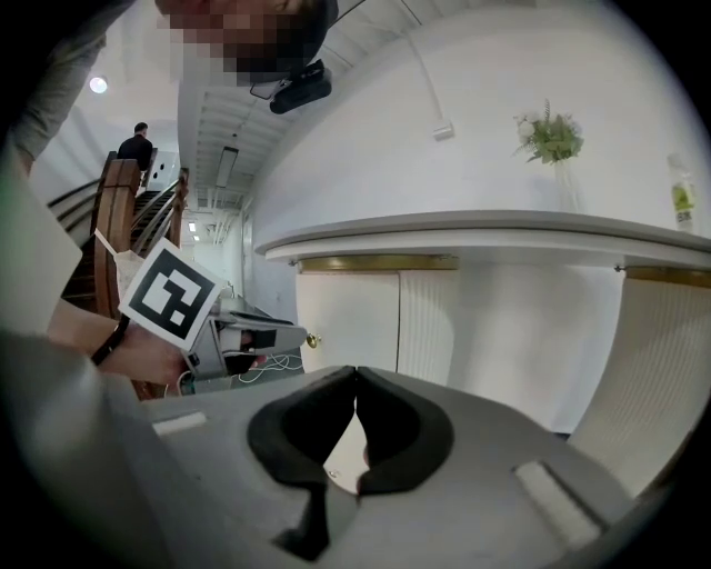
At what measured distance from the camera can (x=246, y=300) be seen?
11.482ft

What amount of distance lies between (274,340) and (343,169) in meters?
1.200

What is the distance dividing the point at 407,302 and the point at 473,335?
0.525m

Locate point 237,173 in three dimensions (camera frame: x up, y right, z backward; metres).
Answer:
(2.233, -2.408, -2.591)

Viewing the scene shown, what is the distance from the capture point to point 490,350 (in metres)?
0.520

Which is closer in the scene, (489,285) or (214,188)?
(489,285)

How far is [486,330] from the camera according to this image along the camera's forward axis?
0.534 m

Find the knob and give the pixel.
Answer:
(309, 341)

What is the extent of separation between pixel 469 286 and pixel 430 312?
434 millimetres

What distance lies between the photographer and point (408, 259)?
0.243 meters

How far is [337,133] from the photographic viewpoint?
1044 mm

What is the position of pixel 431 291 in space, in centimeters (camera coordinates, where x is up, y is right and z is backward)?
(-1.2, 12.4, -26.5)

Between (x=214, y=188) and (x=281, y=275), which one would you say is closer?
(x=281, y=275)

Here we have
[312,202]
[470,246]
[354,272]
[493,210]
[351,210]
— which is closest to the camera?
[493,210]

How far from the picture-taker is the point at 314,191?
1261 millimetres

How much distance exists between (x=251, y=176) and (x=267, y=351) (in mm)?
4068

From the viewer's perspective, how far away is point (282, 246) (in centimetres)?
23.0

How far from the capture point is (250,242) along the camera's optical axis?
9.214 feet
